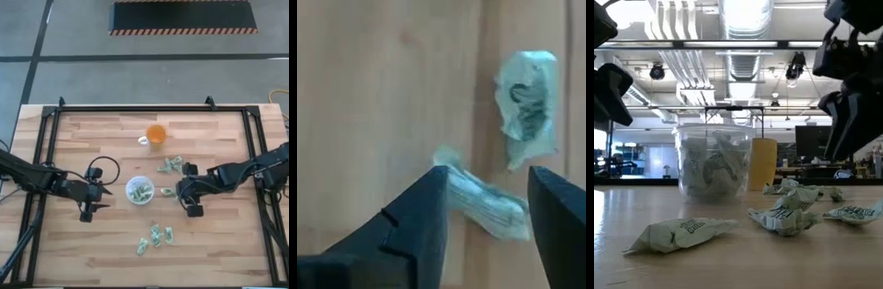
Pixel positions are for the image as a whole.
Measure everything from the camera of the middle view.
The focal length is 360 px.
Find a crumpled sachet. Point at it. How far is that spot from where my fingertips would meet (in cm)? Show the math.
Where the fingertips would meet: at (496, 186), depth ≈ 10.9 cm
Crumpled sachet: at (482, 201), depth ≈ 15.1 cm
Ahead = object depth − fingertip depth = 15.1 − 10.9 = 4.2 cm
Right of the fingertips ≈ -0.2 cm
Down from the fingertips ≈ 1.4 cm
Straight-line distance = √(ahead² + right² + down²) = √(4.2² + (-0.2)² + 1.4²) = 4.4 cm
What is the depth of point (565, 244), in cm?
8.1
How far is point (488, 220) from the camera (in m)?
0.153
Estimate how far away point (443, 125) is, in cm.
16.2
